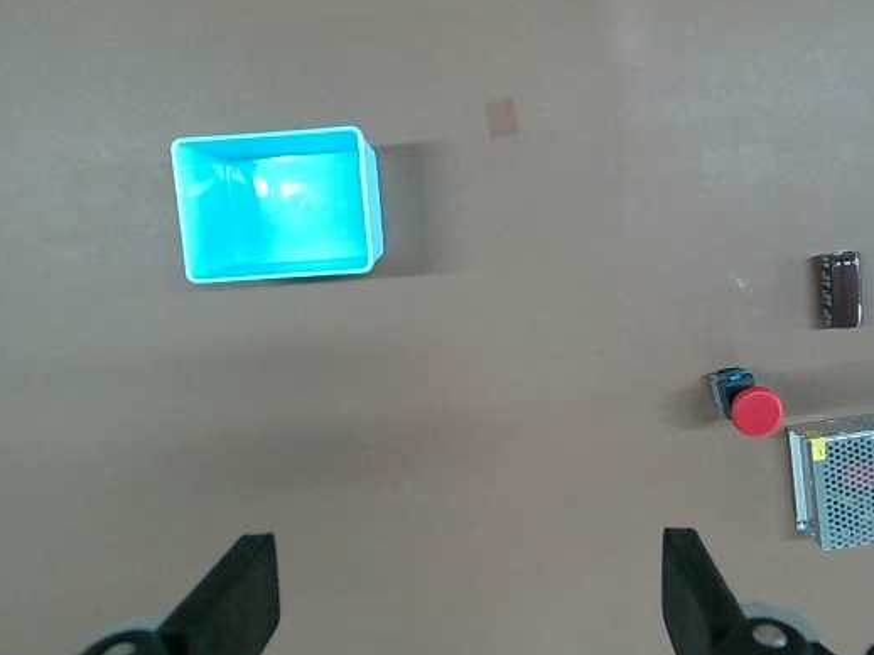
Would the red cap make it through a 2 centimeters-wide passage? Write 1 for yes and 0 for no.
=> 0
